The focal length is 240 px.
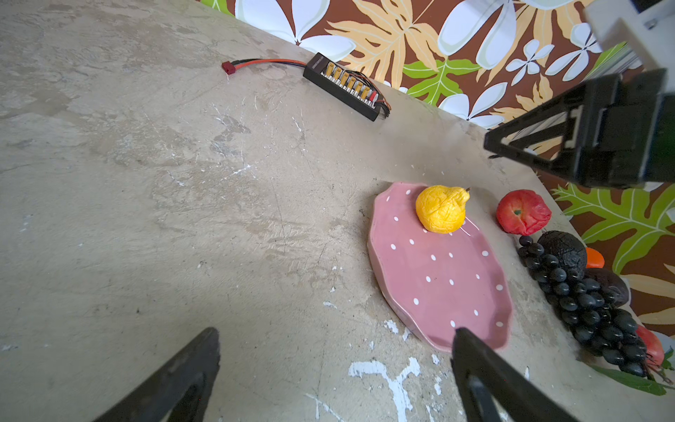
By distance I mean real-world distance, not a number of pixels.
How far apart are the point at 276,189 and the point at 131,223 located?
11.8 centimetres

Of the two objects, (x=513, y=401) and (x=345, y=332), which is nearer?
(x=513, y=401)

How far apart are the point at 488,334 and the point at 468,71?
55.7 centimetres

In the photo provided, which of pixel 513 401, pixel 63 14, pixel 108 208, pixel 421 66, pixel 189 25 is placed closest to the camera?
pixel 513 401

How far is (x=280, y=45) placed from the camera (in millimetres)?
410

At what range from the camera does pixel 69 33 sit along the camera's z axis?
9.35 inches

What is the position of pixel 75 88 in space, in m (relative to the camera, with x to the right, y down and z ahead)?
(-0.232, -0.100, 0.210)

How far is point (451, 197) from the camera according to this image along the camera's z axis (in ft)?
0.896

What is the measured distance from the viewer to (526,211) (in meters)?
0.368

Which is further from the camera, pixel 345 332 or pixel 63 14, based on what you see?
pixel 63 14

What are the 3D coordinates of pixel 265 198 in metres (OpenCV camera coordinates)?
(-0.070, -0.009, 0.235)

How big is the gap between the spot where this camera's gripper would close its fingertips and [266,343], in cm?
10.1

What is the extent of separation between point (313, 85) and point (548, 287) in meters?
0.469

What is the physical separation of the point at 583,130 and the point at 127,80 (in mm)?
394

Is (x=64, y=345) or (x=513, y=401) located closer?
(x=513, y=401)

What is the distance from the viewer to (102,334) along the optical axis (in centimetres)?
13.9

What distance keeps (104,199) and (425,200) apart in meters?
0.303

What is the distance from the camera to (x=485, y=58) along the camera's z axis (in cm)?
54.5

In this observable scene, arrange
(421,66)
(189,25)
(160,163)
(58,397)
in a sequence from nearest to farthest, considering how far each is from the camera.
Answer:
(58,397) < (160,163) < (189,25) < (421,66)

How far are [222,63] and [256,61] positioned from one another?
0.052 metres

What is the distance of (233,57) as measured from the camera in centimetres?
33.4

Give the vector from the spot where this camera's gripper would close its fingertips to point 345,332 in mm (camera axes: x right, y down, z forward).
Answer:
(8, 48, 106)

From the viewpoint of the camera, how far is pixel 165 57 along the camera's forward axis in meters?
0.277

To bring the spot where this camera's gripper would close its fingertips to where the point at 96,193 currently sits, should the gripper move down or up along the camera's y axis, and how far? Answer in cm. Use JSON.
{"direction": "up", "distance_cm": 6.1}

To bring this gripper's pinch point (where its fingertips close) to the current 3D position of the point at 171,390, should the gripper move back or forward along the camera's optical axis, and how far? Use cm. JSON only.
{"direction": "back", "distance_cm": 2.7}

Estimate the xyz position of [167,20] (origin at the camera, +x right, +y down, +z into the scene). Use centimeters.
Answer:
(-22.4, -23.4, 31.4)

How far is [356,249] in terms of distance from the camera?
252mm
